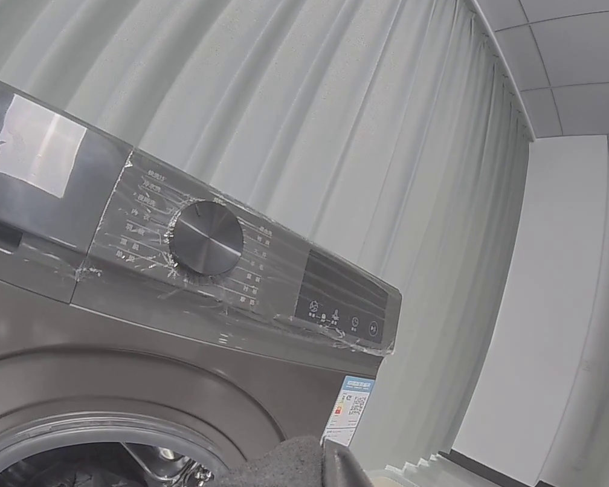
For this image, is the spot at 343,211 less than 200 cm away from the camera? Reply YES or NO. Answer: YES
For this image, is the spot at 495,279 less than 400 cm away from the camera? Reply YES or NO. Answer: YES
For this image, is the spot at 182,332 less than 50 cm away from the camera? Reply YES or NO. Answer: YES
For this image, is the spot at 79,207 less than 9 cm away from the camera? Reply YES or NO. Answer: NO
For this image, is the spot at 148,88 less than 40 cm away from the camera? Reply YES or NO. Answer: NO
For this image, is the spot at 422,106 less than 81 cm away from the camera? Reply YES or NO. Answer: NO
